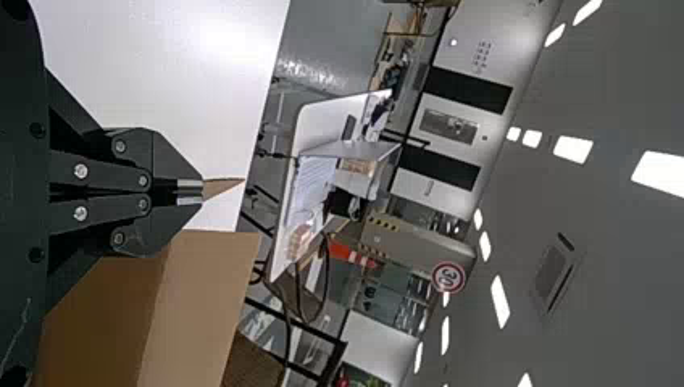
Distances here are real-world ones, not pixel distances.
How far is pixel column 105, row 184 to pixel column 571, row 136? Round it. 19 ft.
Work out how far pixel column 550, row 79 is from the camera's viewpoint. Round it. 23 ft.
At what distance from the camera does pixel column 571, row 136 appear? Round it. 16 ft.
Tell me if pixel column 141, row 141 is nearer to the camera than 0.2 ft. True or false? False.
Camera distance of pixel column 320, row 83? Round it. 10 ft.
